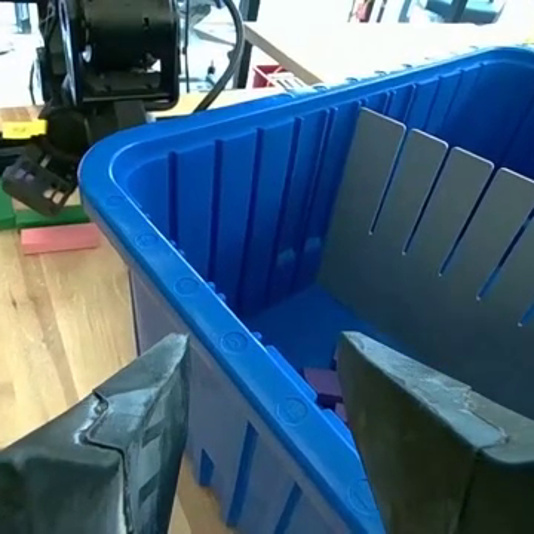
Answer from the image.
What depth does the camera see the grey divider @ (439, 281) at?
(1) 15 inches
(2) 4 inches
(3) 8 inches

(1)

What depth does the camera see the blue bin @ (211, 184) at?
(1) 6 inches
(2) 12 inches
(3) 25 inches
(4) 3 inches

(2)

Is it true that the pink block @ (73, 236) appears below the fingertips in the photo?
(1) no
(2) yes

(1)

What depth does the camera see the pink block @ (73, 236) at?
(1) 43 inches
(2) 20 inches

(2)

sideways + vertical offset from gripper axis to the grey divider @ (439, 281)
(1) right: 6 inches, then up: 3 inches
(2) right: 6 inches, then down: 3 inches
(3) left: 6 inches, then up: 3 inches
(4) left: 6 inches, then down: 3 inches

(2)

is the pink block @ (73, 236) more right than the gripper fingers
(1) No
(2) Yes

(1)

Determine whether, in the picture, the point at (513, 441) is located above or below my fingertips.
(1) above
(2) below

(2)

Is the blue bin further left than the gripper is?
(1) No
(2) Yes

(2)

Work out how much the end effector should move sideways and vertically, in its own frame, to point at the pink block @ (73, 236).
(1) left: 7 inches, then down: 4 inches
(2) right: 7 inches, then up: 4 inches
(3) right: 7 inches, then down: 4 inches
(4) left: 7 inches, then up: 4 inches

(1)

